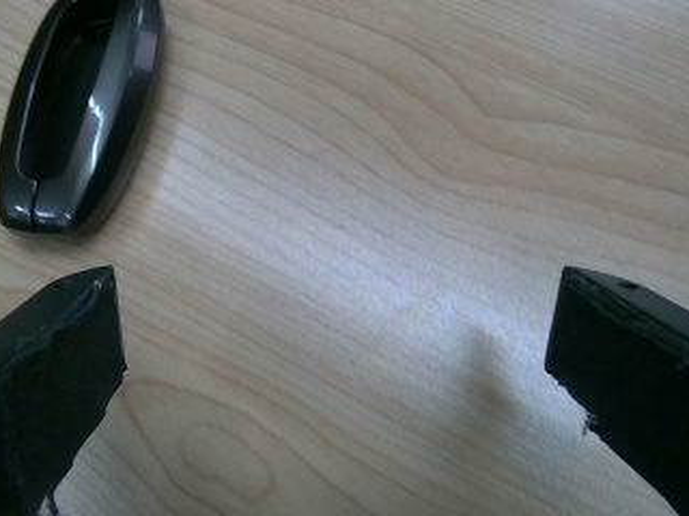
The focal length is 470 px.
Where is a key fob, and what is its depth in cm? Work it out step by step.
Location: (78, 104)
Edges: (14, 94), (140, 130)
Size in pixels = √((140 - 14)² + (130 - 94)²) = 131 px
Real size ≈ 3.7 cm
Depth = focal length × real size / size in pixels = 470 × 3.7 / 131 = 13.3 cm
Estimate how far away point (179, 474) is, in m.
0.114
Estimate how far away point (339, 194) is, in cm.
13.5
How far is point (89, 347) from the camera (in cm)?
7.5
